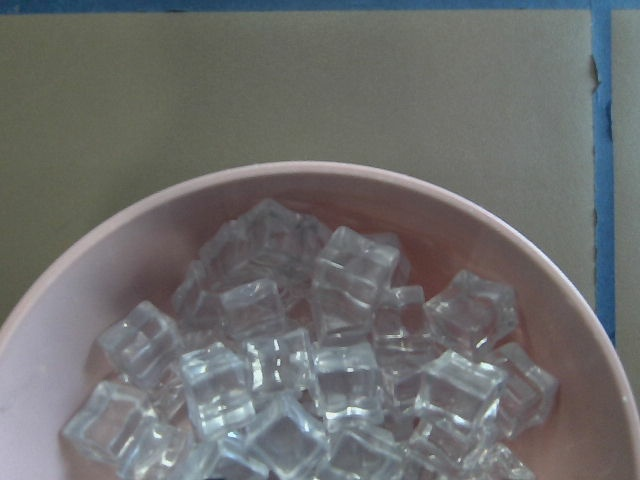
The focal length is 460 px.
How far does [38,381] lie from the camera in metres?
0.152

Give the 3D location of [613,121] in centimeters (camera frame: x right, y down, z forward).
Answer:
(14.8, -5.9, 23.4)

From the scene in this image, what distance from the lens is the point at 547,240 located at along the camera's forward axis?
23.4 centimetres

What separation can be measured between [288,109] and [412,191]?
0.117 metres

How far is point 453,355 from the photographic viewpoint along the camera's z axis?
0.163m

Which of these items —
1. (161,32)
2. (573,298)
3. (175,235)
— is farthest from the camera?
(161,32)

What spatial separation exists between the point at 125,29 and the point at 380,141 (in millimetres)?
137

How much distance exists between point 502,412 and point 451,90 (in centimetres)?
15.2

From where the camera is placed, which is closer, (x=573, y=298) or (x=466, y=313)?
(x=573, y=298)

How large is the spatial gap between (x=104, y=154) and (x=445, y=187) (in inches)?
6.69

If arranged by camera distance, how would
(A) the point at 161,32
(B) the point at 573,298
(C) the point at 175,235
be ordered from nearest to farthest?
(B) the point at 573,298 → (C) the point at 175,235 → (A) the point at 161,32

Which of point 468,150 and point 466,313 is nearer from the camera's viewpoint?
point 466,313

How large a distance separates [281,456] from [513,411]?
84 mm

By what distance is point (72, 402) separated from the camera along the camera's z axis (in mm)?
174

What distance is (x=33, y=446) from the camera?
0.518 feet

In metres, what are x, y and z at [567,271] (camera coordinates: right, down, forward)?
(0.125, 0.017, 0.234)

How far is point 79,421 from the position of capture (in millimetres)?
173

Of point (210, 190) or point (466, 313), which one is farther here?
point (466, 313)

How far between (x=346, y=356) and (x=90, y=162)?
15.8 centimetres

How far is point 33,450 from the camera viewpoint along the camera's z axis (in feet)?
0.518

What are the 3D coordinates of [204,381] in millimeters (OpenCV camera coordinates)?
(-41, 51, 164)

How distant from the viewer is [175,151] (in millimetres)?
229

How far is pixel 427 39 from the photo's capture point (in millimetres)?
231
